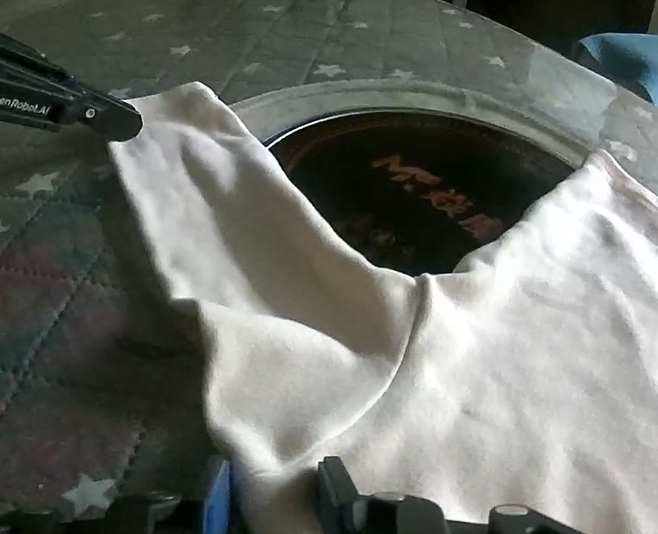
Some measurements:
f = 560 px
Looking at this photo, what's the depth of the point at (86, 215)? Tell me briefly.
26.8 cm or so.
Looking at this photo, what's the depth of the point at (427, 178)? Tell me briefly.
32.5 cm or so.
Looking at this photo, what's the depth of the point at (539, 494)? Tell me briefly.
16.8 cm or so.
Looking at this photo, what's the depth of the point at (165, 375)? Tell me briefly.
19.9 cm or so.
